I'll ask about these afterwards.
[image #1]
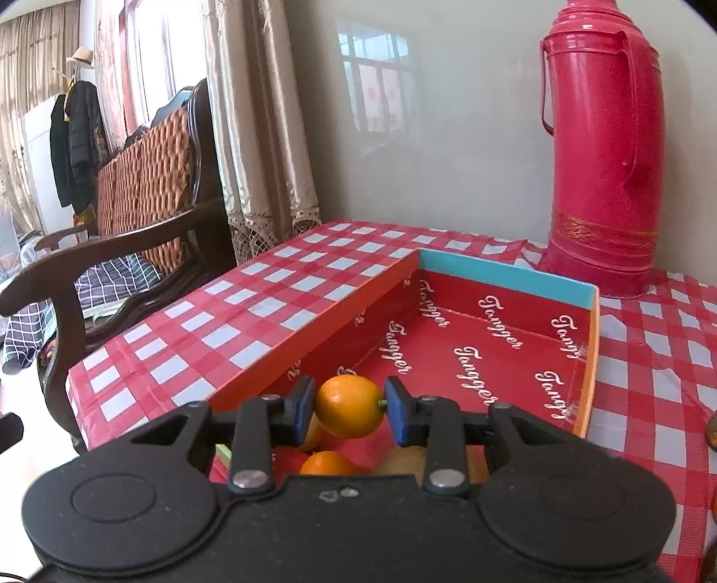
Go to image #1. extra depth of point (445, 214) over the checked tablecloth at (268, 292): 6 in
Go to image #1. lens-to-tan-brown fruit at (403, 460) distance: 5 in
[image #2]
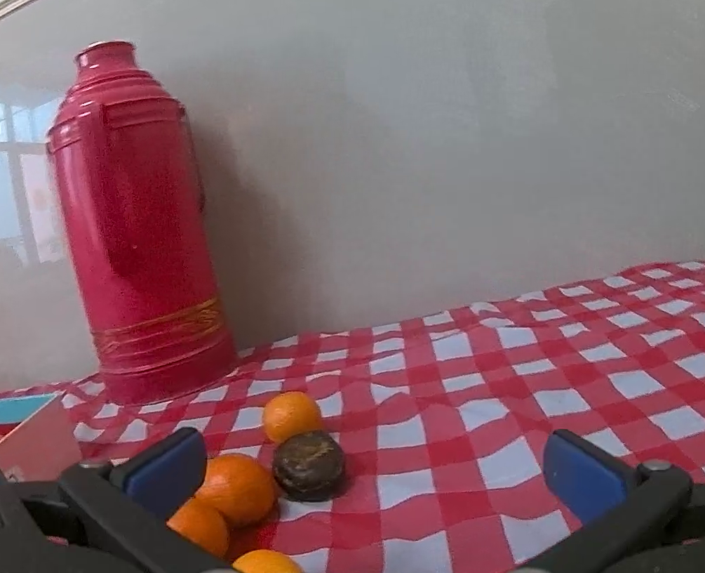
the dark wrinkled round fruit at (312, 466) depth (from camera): 11 in
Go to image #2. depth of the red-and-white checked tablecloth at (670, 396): 11 in
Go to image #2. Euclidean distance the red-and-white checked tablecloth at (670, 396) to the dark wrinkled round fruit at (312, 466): 9 in
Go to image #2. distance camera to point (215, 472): 10 in
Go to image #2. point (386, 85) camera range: 22 in
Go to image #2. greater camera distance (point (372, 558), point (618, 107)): point (618, 107)
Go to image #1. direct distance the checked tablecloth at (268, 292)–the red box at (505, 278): 10 in
